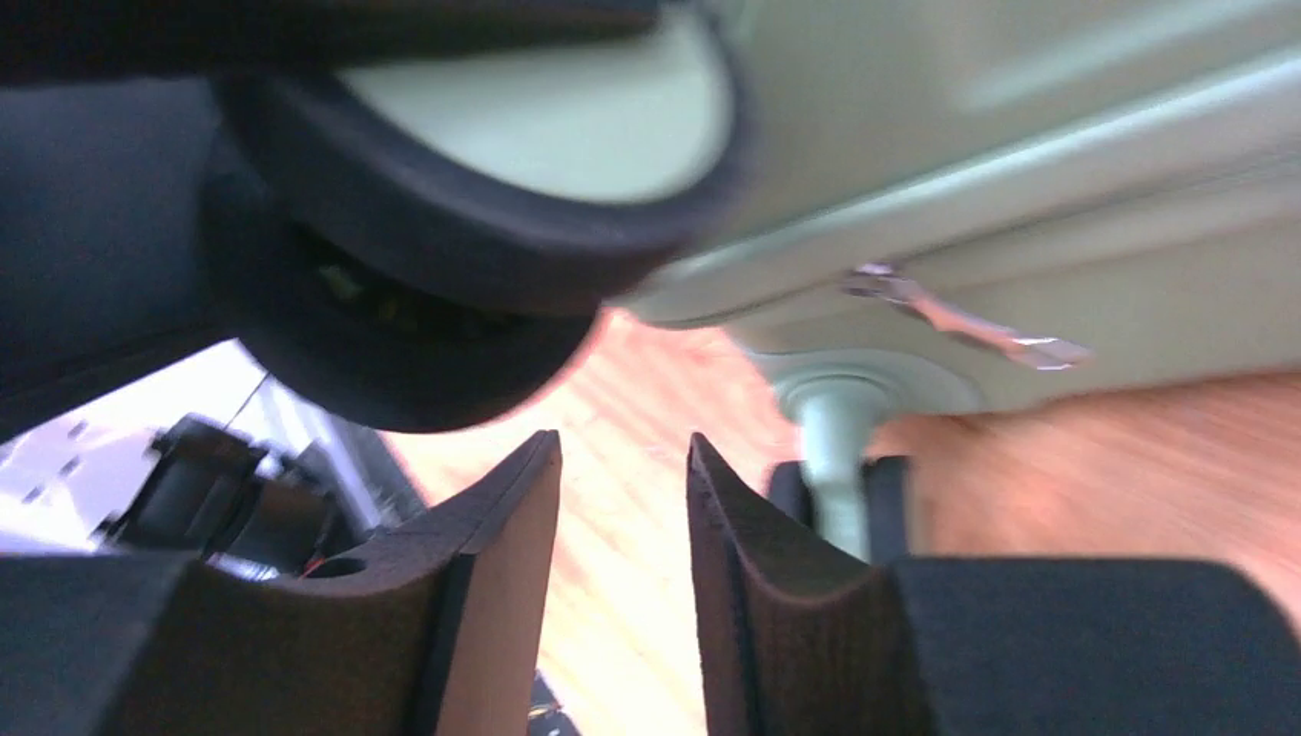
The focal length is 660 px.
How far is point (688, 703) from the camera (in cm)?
26.4
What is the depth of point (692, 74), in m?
0.067
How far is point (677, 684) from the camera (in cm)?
27.0
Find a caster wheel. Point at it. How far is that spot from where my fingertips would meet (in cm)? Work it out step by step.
Where the fingertips would meet: at (618, 451), depth ≈ 14.9 cm
Caster wheel: at (408, 361), depth ≈ 7.7 cm
Forward = object depth - fingertip depth = 7.7 - 14.9 = -7.2 cm
Right of the fingertips ≈ -2.2 cm
Down from the fingertips ≈ -2.0 cm
Distance = sqrt(forward^2 + right^2 + down^2) = sqrt((-7.2)^2 + (-2.2)^2 + (-2.0)^2) = 7.8 cm
